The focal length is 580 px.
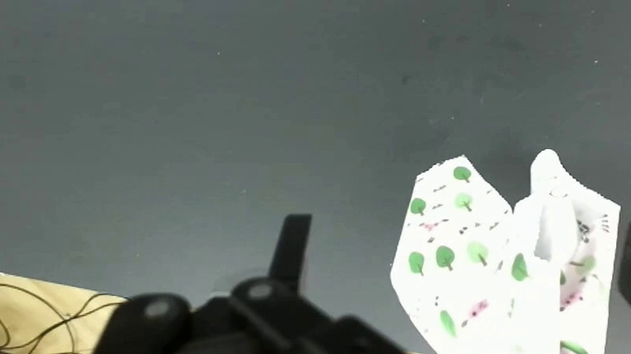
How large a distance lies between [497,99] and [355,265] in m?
0.239

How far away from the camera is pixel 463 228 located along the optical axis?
1.139 feet

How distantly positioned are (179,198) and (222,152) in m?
0.085

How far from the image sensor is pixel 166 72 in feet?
1.790

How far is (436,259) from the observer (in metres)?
0.340

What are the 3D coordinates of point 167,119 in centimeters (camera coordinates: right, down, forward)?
(-14.3, -5.6, 57.4)

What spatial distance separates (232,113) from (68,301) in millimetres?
1781

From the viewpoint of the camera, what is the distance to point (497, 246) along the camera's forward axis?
317 millimetres

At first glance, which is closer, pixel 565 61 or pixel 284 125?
pixel 565 61

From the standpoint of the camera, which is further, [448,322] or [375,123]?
[375,123]

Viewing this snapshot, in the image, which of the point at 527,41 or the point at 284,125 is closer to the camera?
the point at 527,41

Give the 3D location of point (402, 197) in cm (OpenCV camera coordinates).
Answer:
(8.4, 2.0, 54.9)

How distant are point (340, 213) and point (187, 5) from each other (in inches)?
9.47

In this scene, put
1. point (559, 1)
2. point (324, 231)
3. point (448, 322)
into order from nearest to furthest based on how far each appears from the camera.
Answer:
1. point (448, 322)
2. point (559, 1)
3. point (324, 231)

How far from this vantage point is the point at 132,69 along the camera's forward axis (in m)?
0.554

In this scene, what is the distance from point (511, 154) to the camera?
0.495 m

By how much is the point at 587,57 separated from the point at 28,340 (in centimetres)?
234.2

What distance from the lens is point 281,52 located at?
503mm

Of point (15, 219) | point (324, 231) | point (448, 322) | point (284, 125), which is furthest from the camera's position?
point (15, 219)

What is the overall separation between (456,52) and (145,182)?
1.161 feet

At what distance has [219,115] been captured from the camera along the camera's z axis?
55.6 cm

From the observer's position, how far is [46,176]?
66.0 centimetres

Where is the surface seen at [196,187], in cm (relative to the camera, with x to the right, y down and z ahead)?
(-12.3, 1.1, 61.2)
